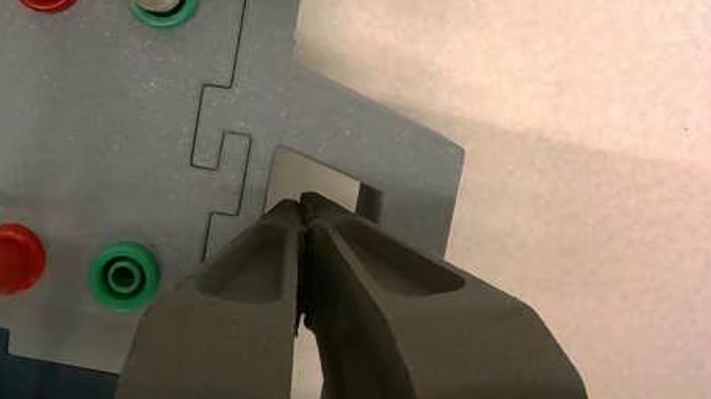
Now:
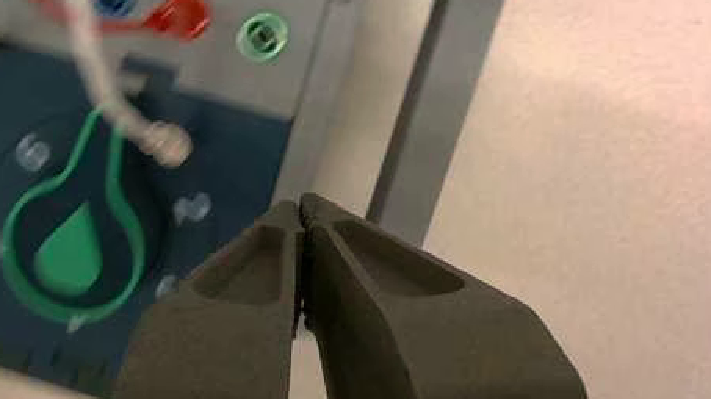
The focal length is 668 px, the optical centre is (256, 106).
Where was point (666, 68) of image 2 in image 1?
[657, 183]
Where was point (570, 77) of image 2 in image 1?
[545, 208]
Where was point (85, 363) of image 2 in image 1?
out of view
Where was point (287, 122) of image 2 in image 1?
hidden
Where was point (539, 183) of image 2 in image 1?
hidden
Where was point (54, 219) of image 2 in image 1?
out of view
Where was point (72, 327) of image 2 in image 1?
out of view
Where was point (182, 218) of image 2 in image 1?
out of view
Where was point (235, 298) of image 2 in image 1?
on the gripper
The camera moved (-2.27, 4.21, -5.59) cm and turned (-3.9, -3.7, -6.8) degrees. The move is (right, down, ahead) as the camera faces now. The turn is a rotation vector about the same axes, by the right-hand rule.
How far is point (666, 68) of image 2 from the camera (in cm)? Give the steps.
Match in image 1: (657, 183)
Lens distortion: small
Without the rotation = (657, 183) rotated by (3.9, 3.7, 6.8) degrees = (705, 191)
Shift in y = 191 − 68 = 123 px
Pixels from centre = 191 − 106 = 85 px
Depth = (focal length × move down − pixels from centre × move ahead) ÷ shift = (668 × 4.21 − 85 × (-5.59)) ÷ 123 = (2812.28 − (-475.15)) ÷ 123 = 3287.43 ÷ 123 = 26.7 cm
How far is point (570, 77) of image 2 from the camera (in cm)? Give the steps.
Match in image 1: (545, 208)
Lens distortion: small
Without the rotation = (545, 208) rotated by (3.9, 3.7, 6.8) degrees = (583, 201)
Shift in y = 201 − 77 = 124 px
Pixels from centre = 201 − 106 = 95 px
Depth = (focal length × move down − pixels from centre × move ahead) ÷ shift = (668 × 4.21 − 95 × (-5.59)) ÷ 124 = (2812.28 − (-531.05)) ÷ 124 = 3343.33 ÷ 124 = 27.0 cm
